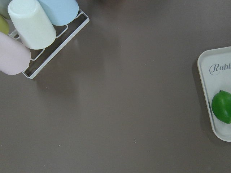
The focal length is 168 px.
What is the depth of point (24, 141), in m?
0.423
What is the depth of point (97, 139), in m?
0.411
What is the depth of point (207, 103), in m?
0.398
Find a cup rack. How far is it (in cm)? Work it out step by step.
Position in the image: (50, 52)
Edge pixels: (22, 73), (82, 12)
Size in the image = √((82 - 22)² + (73 - 12)²) = 86 px
Physical size ≈ 23.2 cm
Depth = focal length · physical size / size in the image = 168 · 23.2 / 86 = 45.3 cm
